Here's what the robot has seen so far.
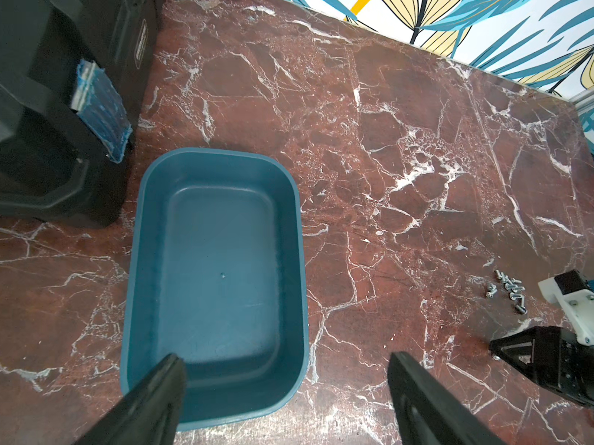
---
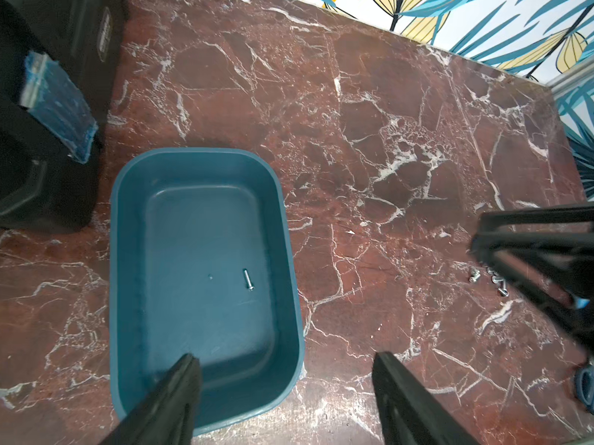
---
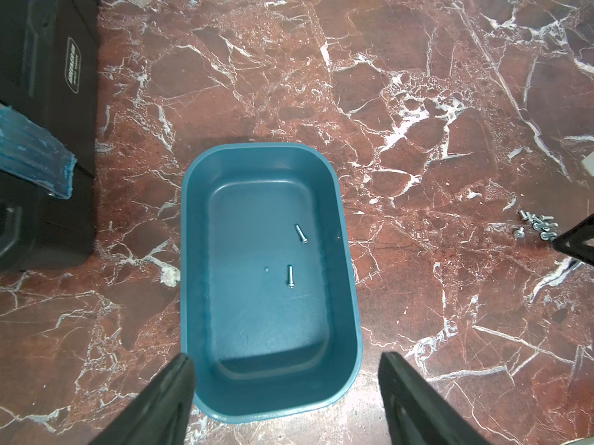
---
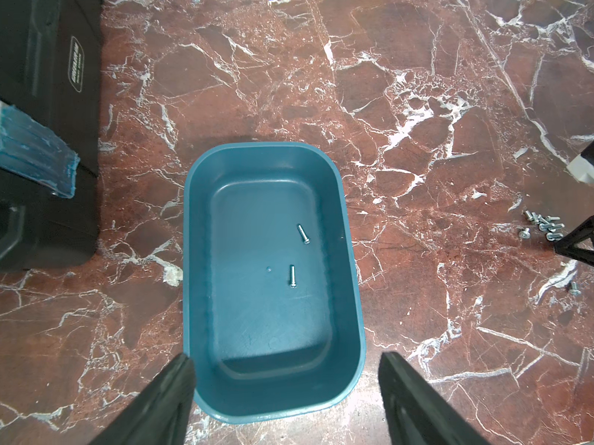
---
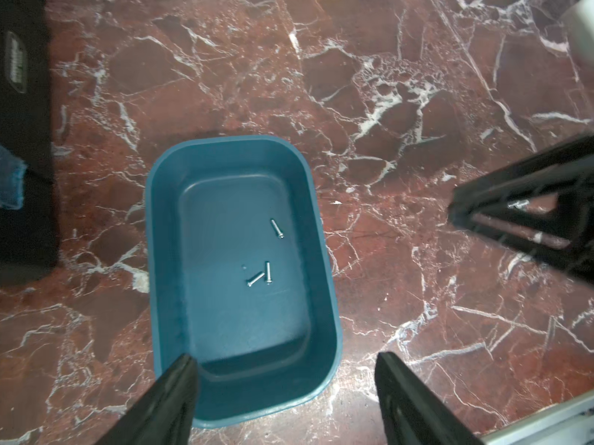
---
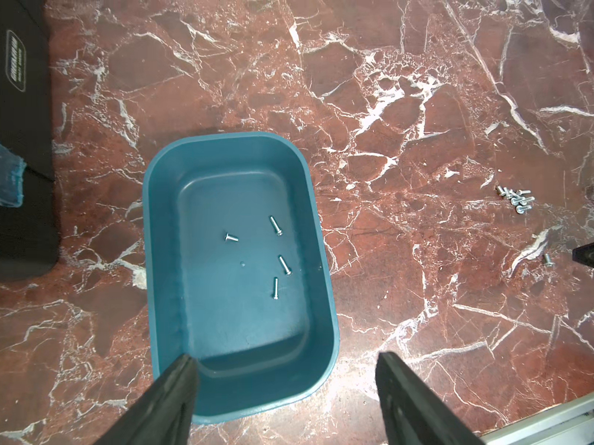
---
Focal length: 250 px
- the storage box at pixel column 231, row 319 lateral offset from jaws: left by 6.1 cm
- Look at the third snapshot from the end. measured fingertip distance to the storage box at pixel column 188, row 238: 17.2 cm
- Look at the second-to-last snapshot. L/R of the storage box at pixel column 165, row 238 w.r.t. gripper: left
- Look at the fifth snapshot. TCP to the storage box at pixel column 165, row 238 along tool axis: 15.5 cm
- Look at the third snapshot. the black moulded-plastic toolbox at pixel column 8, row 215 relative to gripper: left by 20.0 cm; up by 1.1 cm; forward by 9.9 cm
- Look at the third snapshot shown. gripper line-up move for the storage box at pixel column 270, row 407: left by 1.4 cm; down by 14.7 cm
